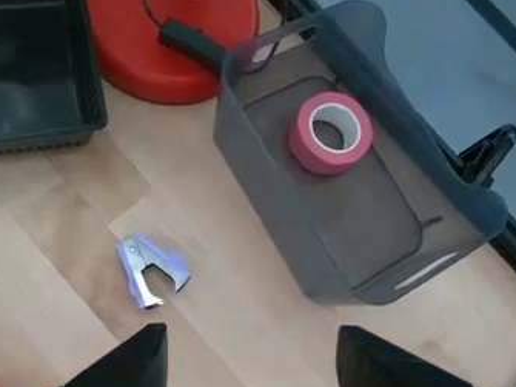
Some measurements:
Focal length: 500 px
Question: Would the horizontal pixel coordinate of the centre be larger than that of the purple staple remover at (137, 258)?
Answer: yes

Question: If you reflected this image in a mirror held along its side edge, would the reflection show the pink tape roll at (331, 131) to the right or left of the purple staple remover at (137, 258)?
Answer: left

